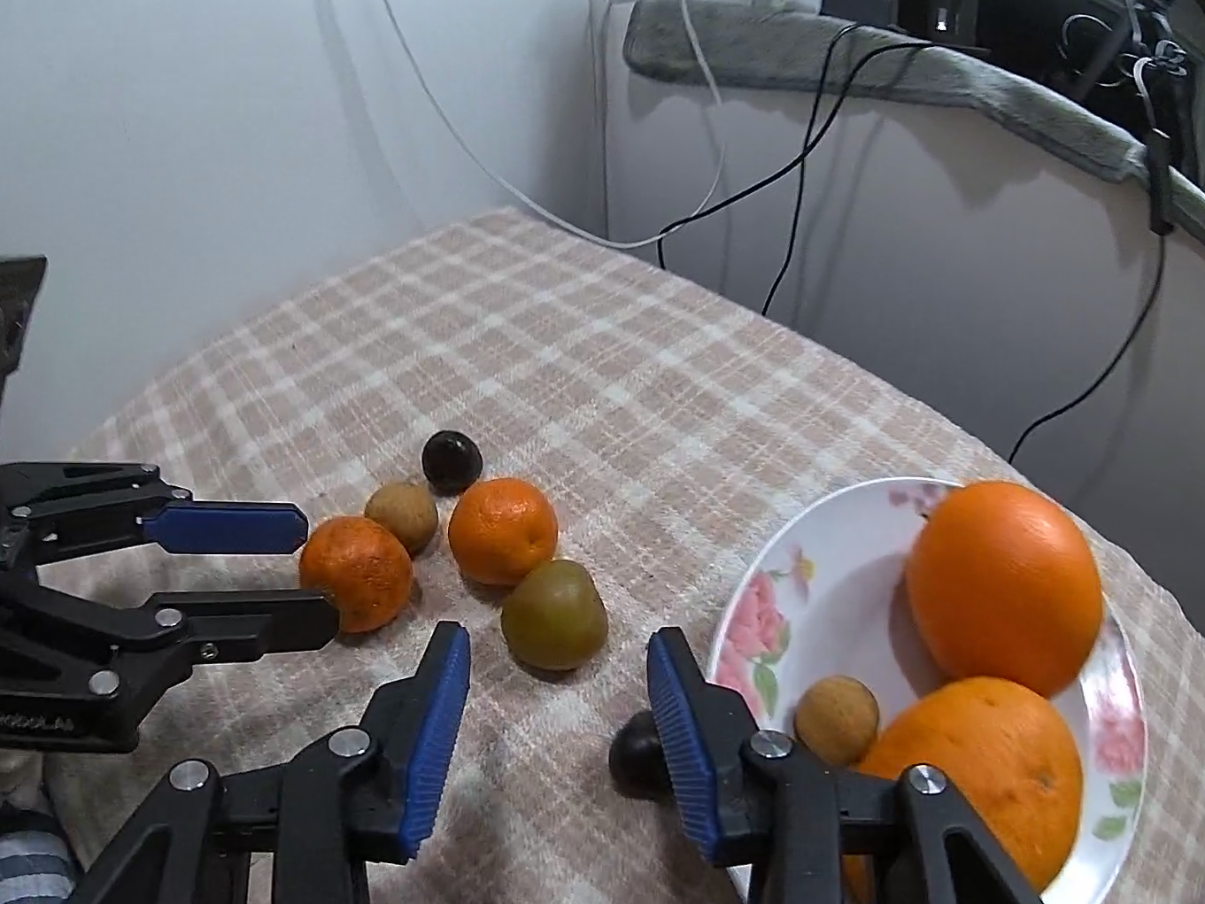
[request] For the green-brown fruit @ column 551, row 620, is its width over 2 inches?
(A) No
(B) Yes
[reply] A
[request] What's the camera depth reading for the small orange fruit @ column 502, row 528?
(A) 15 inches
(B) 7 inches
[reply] B
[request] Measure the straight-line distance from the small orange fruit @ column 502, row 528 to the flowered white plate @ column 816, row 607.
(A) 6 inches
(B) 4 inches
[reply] B
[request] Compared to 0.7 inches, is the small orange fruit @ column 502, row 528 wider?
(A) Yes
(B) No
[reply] A
